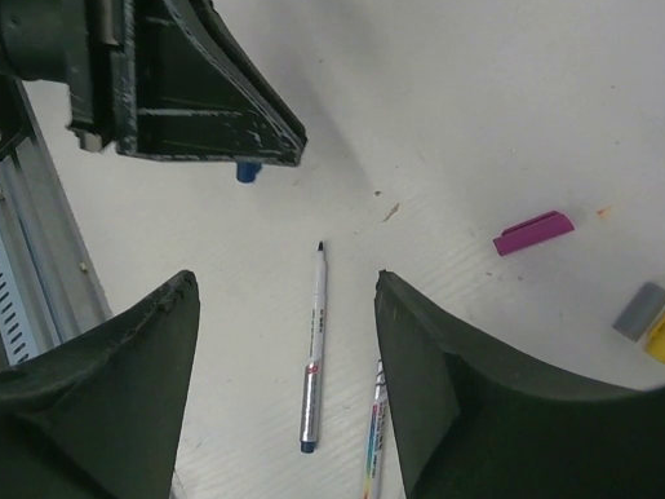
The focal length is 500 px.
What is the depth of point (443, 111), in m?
0.324
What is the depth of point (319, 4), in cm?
37.7
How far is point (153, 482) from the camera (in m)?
0.099
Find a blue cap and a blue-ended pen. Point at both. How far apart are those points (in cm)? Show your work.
Blue cap: at (252, 167), depth ≈ 27.1 cm
Blue-ended pen: at (311, 391), depth ≈ 32.4 cm
Offset across the image ≈ 14.2 cm
Depth offset = 32.4 - 27.1 = 5.3 cm
Total distance = sqrt(offset across the image^2 + depth offset^2) = sqrt(14.2^2 + 5.3^2) = 15.2 cm
